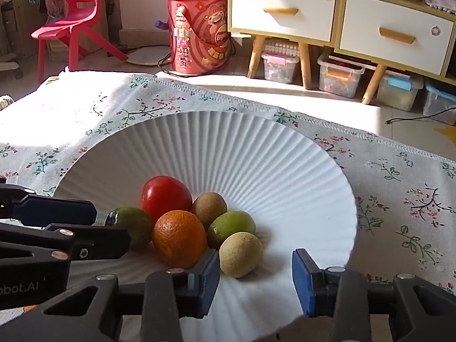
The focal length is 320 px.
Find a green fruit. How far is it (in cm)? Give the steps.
Location: (230, 223)
Opposite edges: (207, 235), (251, 218)
Apparent span = sqrt((251 - 207)^2 + (235 - 218)^2) = 47 px
True span: about 3.1 cm
Depth = focal length * true span / apparent span = 320 * 3.1 / 47 = 21.1 cm
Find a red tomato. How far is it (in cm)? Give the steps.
Location: (163, 193)
Opposite edges: (141, 203), (188, 189)
Apparent span = sqrt((188 - 141)^2 + (203 - 189)^2) = 49 px
True span: about 3.5 cm
Depth = focal length * true span / apparent span = 320 * 3.5 / 49 = 22.9 cm
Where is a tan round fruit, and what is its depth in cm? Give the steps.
Location: (242, 250)
Opposite edges: (227, 239), (252, 270)
Apparent span = sqrt((252 - 227)^2 + (270 - 239)^2) = 40 px
True span: about 2.3 cm
Depth = focal length * true span / apparent span = 320 * 2.3 / 40 = 18.4 cm
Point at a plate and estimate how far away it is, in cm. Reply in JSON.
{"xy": [268, 170], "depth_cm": 25.2}
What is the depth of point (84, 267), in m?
0.167
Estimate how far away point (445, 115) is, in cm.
102.0
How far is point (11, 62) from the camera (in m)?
1.269
